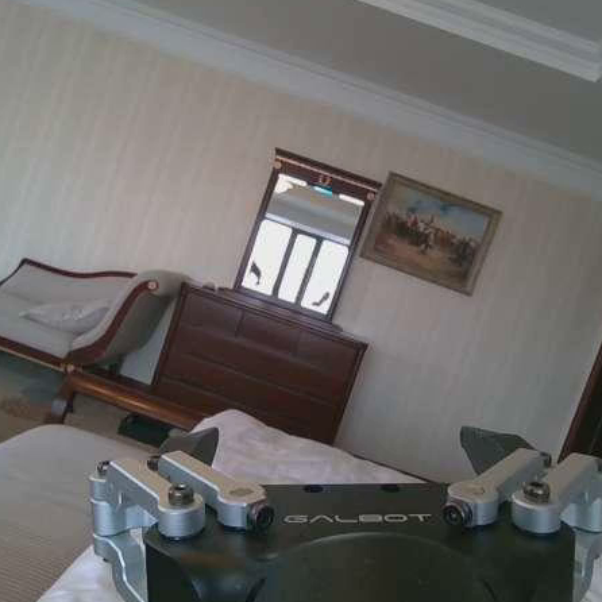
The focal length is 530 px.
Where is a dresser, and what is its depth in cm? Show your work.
Location: (249, 355)
Endpoints: (168, 336), (348, 398)
Size in pixels = √((348 - 168)² + (398 - 336)²) = 190 px
Real size ≈ 112.7 cm
Distance from the camera = focal length · real size / size in pixels = 530 · 112.7 / 190 = 314.4 cm
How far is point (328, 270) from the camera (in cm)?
356.9
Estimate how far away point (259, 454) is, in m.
1.41
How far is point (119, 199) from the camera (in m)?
3.57
